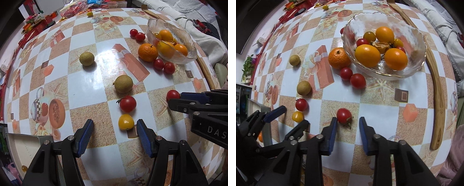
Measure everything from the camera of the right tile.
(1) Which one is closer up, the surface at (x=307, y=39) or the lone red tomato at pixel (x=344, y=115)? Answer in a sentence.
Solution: Of the surface at (x=307, y=39) and the lone red tomato at pixel (x=344, y=115), nearest the camera position is the lone red tomato at pixel (x=344, y=115).
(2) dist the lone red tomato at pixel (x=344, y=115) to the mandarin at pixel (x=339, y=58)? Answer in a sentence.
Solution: Between the lone red tomato at pixel (x=344, y=115) and the mandarin at pixel (x=339, y=58), the distance is 8.1 cm.
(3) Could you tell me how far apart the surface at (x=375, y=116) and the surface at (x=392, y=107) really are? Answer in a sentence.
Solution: The Euclidean distance from the surface at (x=375, y=116) to the surface at (x=392, y=107) measures 3.0 cm.
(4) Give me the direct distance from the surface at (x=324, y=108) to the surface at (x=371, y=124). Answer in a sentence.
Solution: From the surface at (x=324, y=108) to the surface at (x=371, y=124) it is 8.0 cm.
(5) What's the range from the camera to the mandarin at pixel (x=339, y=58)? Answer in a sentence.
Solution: The depth of the mandarin at pixel (x=339, y=58) is 11.8 cm.
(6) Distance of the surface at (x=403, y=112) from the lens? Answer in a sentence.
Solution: The z-distance from the camera to the surface at (x=403, y=112) is 11.6 cm.
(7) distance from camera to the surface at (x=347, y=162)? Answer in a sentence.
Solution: In camera coordinates, the surface at (x=347, y=162) has a depth of 12.3 cm.
